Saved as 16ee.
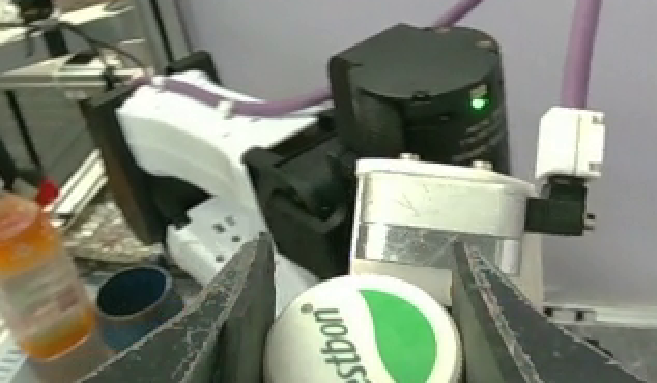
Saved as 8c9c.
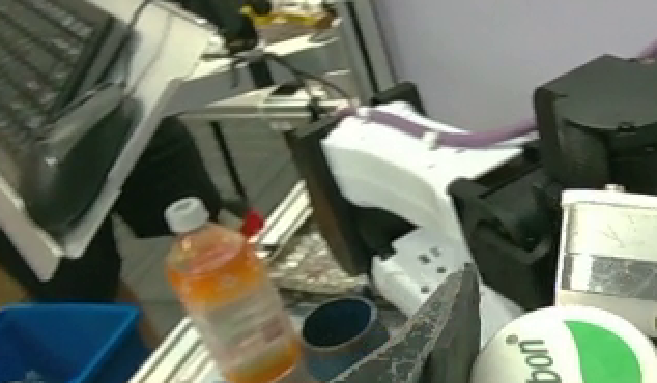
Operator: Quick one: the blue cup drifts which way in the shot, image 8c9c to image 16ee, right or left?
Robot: left
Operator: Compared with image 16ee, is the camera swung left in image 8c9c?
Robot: yes
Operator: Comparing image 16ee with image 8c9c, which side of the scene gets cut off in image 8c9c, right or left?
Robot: right
